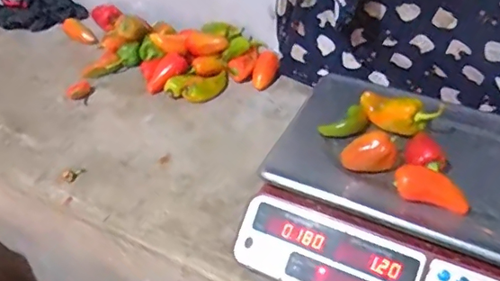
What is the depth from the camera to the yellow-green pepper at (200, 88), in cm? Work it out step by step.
Opposite edges: (164, 89), (228, 83)
Physical span across the view ≈ 11.2 cm
Apparent span = √((228 − 164)² + (89 − 83)²) = 64 px
Focal length ≈ 510 px
Depth = focal length × physical span ÷ apparent span = 510 × 11.2 ÷ 64 = 89.2 cm
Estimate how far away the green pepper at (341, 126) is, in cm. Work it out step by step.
Opposite edges: (320, 134), (362, 107)
Physical span across the view ≈ 6.3 cm
Apparent span = √((362 − 320)² + (134 − 107)²) = 50 px
Depth = focal length × physical span ÷ apparent span = 510 × 6.3 ÷ 50 = 64.3 cm
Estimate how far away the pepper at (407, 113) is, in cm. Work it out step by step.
Opposite edges: (360, 95), (440, 115)
Physical span across the view ≈ 10.1 cm
Apparent span = √((440 − 360)² + (115 − 95)²) = 82 px
Depth = focal length × physical span ÷ apparent span = 510 × 10.1 ÷ 82 = 62.8 cm
